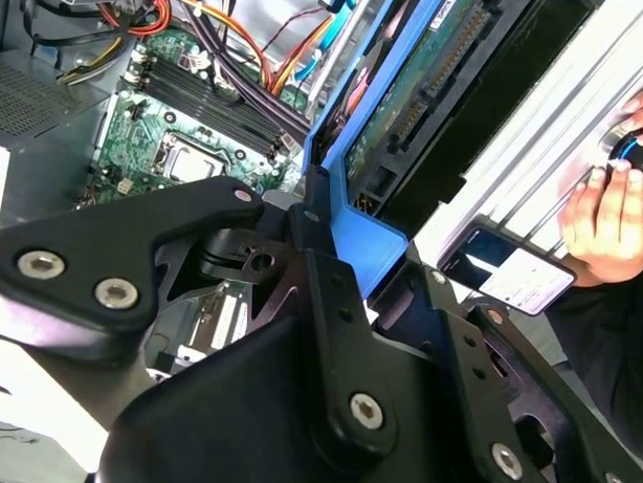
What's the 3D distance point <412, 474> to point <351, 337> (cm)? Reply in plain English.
The distance separating point <412, 474> and point <351, 337> is roughly 2.4 cm.
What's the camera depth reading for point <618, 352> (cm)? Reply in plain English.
The camera's distance to point <618, 352> comes out to 57.0 cm.
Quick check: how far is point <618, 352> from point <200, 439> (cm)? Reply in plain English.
distance from point <618, 352> to point <200, 439> is roughly 68.1 cm
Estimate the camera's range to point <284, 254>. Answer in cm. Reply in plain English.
The distance from the camera to point <284, 254> is 10.8 cm.
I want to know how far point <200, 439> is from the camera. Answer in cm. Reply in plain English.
The distance between the lens and point <200, 439> is 5.7 cm.
